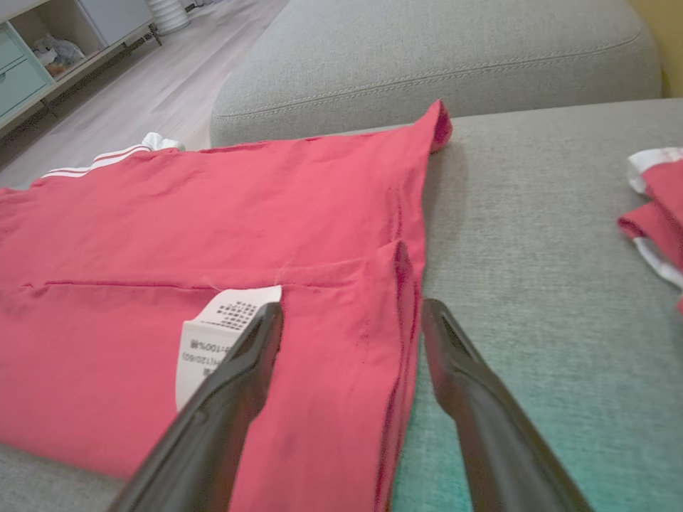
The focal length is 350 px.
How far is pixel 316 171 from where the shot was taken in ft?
0.73

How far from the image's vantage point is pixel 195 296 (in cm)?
16.1

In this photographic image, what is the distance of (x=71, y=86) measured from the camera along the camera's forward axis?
7.692ft

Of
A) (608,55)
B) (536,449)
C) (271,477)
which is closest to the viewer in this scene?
(536,449)

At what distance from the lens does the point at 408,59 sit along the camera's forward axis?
401 mm

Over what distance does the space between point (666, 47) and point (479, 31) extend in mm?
201

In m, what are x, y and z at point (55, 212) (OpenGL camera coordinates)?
(-0.216, 0.033, -0.267)

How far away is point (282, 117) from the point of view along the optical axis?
0.44 m

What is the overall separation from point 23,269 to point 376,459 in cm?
24.9

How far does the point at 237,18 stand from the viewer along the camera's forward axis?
2572mm

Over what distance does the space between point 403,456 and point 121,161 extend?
32.5 centimetres

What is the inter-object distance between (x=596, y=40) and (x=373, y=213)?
1.189 feet

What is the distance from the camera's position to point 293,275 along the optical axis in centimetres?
15.1

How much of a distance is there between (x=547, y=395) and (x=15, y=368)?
22.0 centimetres

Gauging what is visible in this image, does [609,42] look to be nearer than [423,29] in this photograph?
Yes

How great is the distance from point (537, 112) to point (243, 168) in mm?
211

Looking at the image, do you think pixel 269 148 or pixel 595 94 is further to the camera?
pixel 595 94

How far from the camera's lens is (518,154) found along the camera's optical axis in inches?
7.73

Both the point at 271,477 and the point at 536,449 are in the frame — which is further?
the point at 271,477

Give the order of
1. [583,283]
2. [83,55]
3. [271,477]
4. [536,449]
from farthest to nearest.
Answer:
[83,55], [583,283], [271,477], [536,449]

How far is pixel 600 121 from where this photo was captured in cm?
21.2

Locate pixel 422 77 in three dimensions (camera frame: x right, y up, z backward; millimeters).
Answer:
(88, 192, -390)

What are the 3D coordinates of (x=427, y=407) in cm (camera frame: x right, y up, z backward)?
(2.8, -4.9, -10.9)
